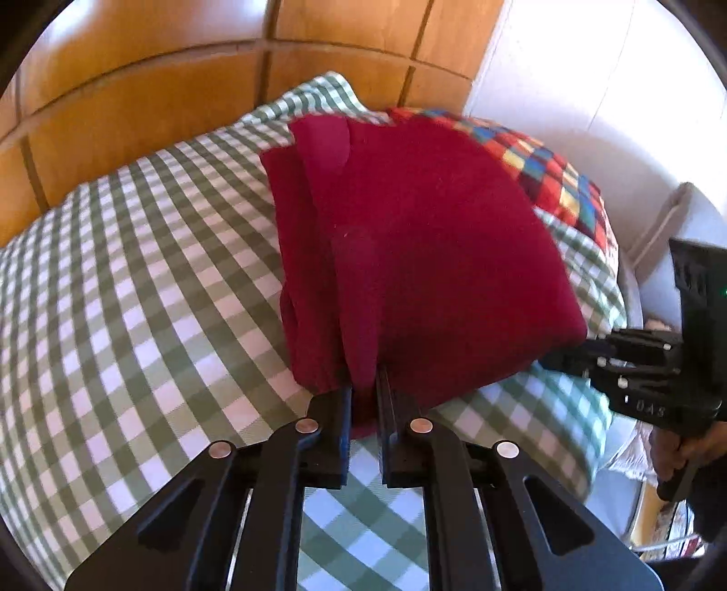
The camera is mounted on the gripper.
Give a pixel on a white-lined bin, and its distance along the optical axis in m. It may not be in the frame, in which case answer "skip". skip
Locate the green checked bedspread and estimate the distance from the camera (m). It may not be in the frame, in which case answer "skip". (136, 295), 0.149 metres
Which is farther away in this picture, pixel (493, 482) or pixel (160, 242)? pixel (160, 242)
